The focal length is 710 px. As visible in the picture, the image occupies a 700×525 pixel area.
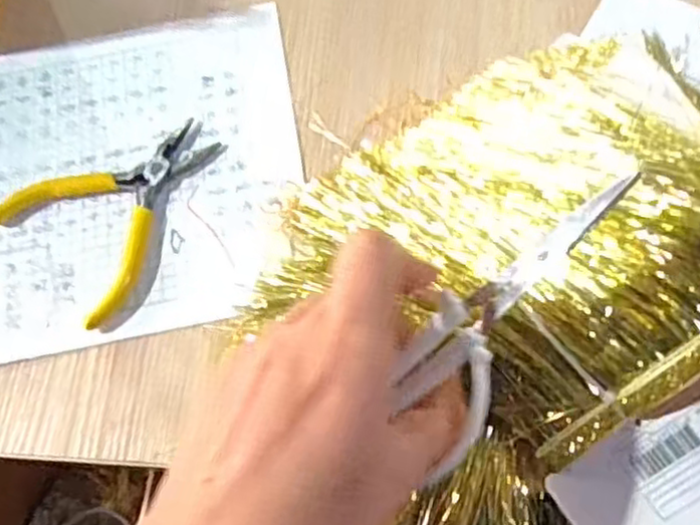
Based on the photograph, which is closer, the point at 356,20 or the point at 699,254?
the point at 699,254

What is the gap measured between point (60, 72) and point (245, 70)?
0.352 feet

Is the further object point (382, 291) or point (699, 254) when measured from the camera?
point (699, 254)

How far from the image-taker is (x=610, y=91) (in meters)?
0.30

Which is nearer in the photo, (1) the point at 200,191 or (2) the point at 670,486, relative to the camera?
(2) the point at 670,486

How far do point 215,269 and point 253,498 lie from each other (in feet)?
0.55

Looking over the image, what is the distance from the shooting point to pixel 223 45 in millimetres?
411

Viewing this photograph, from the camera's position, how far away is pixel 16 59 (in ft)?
1.39

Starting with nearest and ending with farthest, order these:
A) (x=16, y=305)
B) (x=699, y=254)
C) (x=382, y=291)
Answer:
(x=382, y=291), (x=699, y=254), (x=16, y=305)

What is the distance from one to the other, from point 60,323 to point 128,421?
60 millimetres

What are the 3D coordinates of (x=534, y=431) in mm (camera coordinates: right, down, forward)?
(78, 71, 294)

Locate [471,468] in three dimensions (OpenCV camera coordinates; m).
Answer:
(0.053, 0.090, 0.306)

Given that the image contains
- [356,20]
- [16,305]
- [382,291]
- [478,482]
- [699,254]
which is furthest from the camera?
[356,20]

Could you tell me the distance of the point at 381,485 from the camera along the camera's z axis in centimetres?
23.4

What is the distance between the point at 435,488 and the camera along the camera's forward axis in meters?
0.30

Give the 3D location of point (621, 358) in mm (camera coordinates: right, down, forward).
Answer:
(108, 38, 274)

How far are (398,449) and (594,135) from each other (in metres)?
0.16

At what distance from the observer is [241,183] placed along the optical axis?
1.236 ft

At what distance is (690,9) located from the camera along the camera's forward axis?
1.253 feet

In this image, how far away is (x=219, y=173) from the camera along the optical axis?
0.38 meters

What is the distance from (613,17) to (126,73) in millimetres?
276

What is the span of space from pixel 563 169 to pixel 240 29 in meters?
0.21

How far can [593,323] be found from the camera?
0.913 ft
